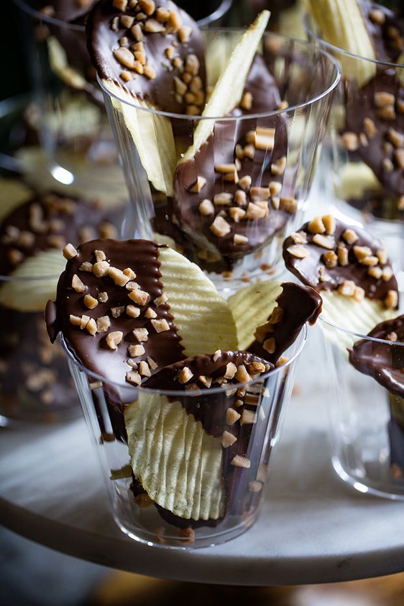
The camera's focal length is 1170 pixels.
How far does the camera sit from the ridged potato chip at (175, 458)? A rough figure will do.
0.34 meters
Tell me the distance between the camera and the clear plastic cup at (287, 172). A rough figure will do.
0.37 meters
In this picture, how far from the camera is the point at (282, 166)? A rough figure will do.
0.37 meters
Let me check the distance from the point at (282, 166) to the chocolate coated snack at (341, 260). A rough figure will do.
0.04 meters
What's the 3D distance the plastic cup rim at (195, 392) to the clear plastic cup at (287, 172)? A rough figure will do.
0.08 meters
is the camera less than 0.2 meters away from the dessert in cup at (178, 385)
Yes or no?
no
How far off is the ridged potato chip at (175, 458) from the dessert in cup at (178, 385)? A rough figure will do.
0.02 meters
depth of the point at (393, 495)
A rough figure will do.
0.40 meters
